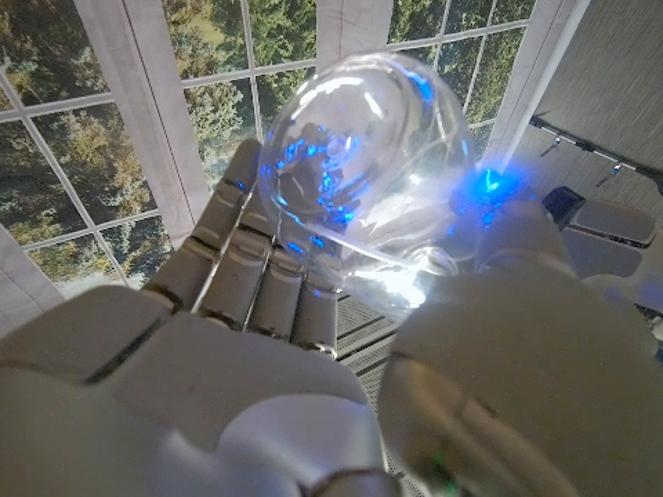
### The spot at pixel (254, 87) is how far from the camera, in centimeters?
52.6 cm.

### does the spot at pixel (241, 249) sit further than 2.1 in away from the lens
Yes.

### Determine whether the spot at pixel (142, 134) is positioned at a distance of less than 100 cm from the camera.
Yes.

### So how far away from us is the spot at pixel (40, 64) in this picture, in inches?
14.4 in.

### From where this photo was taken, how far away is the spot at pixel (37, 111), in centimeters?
39.0 cm.

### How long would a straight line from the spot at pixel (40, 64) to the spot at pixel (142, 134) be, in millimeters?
139 mm.

